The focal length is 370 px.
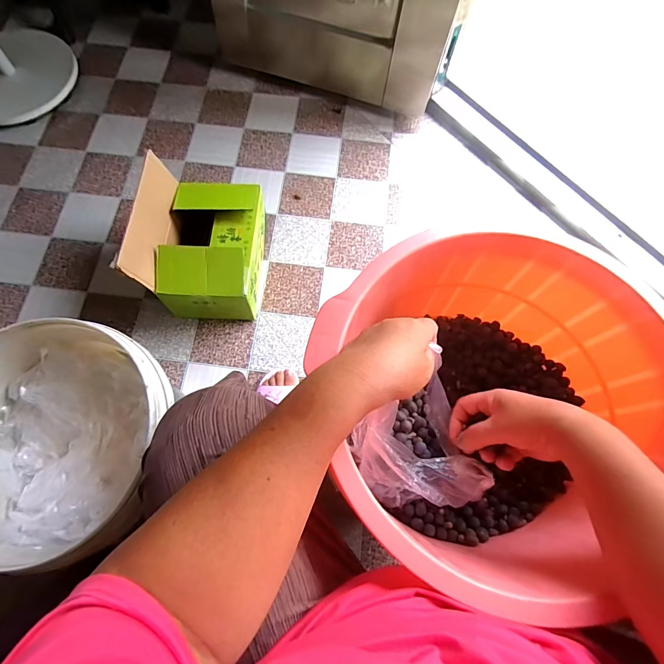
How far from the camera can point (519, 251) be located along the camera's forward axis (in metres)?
0.425

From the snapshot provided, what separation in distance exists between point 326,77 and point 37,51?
0.835 metres

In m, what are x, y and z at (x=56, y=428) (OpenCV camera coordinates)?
(-0.436, 0.153, 0.552)

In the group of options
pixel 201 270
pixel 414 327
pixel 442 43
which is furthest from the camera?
pixel 442 43

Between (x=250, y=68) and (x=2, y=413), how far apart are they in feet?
3.674

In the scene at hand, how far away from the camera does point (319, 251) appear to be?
93.7cm

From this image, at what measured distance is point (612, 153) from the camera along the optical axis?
1157 millimetres

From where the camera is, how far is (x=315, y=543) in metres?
0.332

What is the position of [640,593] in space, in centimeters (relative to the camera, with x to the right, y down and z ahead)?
(21.7, 18.6, 26.1)

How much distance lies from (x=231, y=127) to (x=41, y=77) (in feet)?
1.874

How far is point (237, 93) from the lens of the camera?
1.104 m

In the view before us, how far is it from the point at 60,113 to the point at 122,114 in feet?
0.587

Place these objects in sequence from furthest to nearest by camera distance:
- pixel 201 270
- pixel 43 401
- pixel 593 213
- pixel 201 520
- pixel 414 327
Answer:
pixel 593 213, pixel 201 270, pixel 43 401, pixel 414 327, pixel 201 520

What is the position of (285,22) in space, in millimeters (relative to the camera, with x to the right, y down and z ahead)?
(-133, -854, 1075)

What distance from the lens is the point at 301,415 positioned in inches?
10.61

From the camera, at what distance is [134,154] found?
40.09 inches

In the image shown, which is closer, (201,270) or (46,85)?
(201,270)

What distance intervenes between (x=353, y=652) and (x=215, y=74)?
136.3cm

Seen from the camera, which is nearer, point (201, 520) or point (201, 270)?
point (201, 520)

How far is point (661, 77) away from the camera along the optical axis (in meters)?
1.082

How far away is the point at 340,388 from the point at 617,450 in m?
0.233

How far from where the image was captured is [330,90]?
118.3cm

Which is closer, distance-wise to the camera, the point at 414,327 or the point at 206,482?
the point at 206,482
